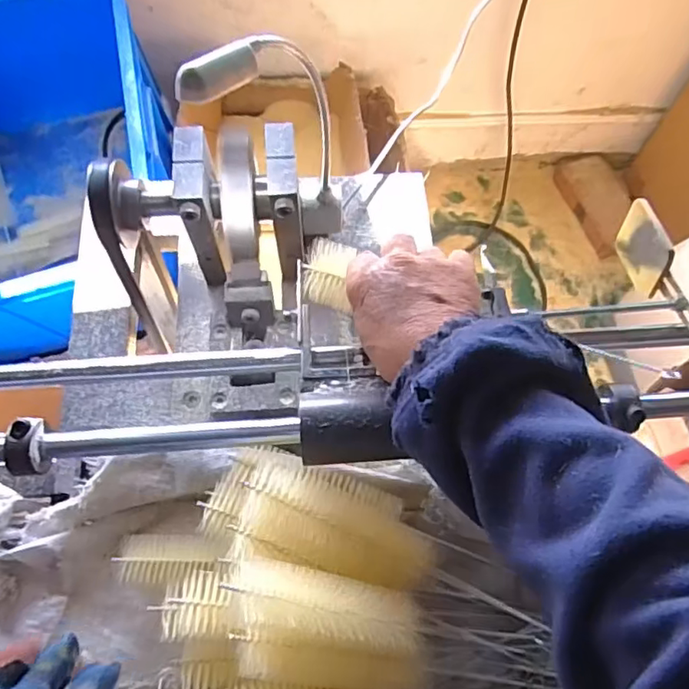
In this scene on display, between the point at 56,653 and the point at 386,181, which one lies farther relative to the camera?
the point at 386,181

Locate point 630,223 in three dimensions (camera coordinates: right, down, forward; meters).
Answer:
(0.216, -0.092, 0.444)

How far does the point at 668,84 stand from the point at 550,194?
12.09 inches

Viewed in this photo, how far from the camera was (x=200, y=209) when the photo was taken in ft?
1.298

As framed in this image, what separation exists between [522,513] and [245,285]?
0.259 metres

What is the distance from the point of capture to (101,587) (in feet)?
1.380

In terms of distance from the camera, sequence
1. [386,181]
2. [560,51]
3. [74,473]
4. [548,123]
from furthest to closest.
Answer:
[548,123] > [560,51] > [386,181] > [74,473]

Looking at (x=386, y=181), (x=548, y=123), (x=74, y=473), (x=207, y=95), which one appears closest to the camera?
(x=207, y=95)

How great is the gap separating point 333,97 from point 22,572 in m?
0.871

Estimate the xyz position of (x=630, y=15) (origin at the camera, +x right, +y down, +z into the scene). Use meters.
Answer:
(0.519, -0.597, 1.066)

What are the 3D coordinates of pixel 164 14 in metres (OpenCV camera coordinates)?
(-0.291, -0.533, 0.949)

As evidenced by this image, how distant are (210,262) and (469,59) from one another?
2.854ft

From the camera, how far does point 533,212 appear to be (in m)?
1.337

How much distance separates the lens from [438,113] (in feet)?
4.049

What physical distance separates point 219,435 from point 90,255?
24.6 centimetres

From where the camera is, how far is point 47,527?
0.413 m

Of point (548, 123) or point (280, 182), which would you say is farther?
point (548, 123)

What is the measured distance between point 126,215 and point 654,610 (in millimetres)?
388

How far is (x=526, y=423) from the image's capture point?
27.6 centimetres

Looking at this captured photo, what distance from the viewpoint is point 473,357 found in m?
0.284

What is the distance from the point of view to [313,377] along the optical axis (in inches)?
14.51

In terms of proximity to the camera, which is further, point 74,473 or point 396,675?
point 74,473

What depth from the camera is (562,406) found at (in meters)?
0.285
